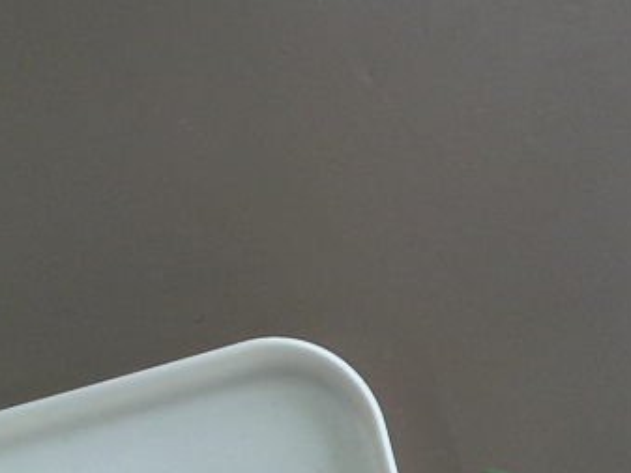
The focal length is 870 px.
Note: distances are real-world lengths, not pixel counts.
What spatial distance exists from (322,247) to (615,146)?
0.316ft

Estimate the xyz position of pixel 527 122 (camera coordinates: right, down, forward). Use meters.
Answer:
(0.066, -0.036, 0.268)

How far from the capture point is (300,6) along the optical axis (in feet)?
0.96

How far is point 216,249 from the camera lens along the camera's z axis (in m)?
0.28

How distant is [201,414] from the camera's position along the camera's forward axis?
0.27m

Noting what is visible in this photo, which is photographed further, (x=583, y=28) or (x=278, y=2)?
(x=278, y=2)

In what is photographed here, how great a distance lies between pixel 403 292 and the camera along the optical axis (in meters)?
0.27

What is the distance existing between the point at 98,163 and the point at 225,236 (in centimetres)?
5.1

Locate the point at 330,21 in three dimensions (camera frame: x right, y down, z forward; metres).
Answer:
(0.005, -0.071, 0.288)

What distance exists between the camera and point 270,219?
0.919ft

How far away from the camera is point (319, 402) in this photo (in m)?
0.26

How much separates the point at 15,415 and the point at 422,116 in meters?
0.16

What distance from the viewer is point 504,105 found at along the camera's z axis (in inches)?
10.66

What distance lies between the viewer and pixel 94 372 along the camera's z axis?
283mm

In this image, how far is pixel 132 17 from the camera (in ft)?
0.99

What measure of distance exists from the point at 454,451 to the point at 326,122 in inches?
4.39

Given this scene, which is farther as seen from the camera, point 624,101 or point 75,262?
point 75,262

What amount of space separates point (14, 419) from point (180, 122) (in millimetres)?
108

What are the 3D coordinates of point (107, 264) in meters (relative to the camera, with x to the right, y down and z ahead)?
(-0.067, 0.009, 0.289)

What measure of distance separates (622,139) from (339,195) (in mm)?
90

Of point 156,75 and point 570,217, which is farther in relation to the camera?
point 156,75
